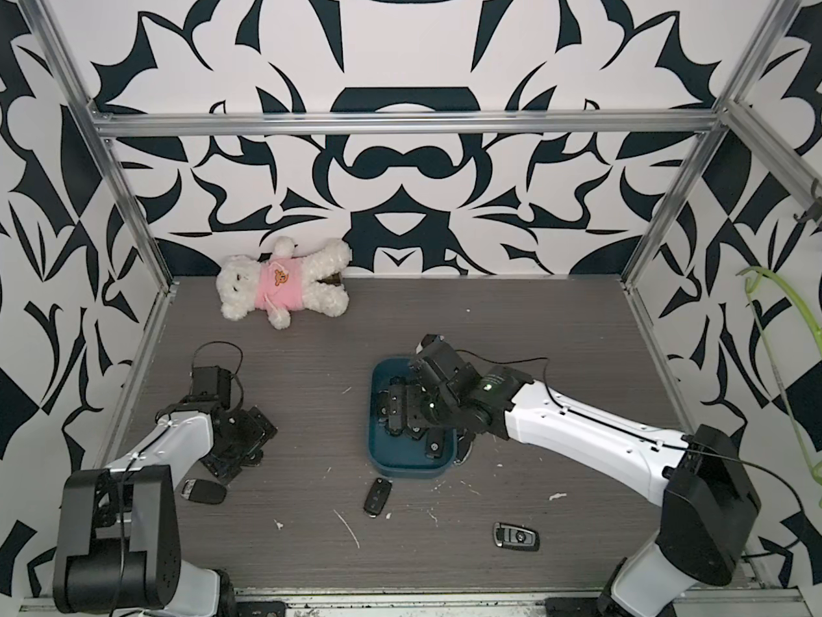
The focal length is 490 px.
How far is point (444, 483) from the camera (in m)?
0.902
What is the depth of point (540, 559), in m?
0.825
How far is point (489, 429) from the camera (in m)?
0.597
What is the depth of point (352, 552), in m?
0.832
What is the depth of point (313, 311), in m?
1.107
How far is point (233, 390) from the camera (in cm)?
80.3
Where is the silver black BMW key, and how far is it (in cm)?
(513, 537), 82.8 cm
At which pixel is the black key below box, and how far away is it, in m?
(378, 493), 0.873 m
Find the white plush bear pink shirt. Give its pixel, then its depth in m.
(280, 285), 1.102 m
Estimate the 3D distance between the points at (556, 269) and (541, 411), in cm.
79.5
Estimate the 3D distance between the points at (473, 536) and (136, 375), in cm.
79.4
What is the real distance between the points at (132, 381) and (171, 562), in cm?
72.6
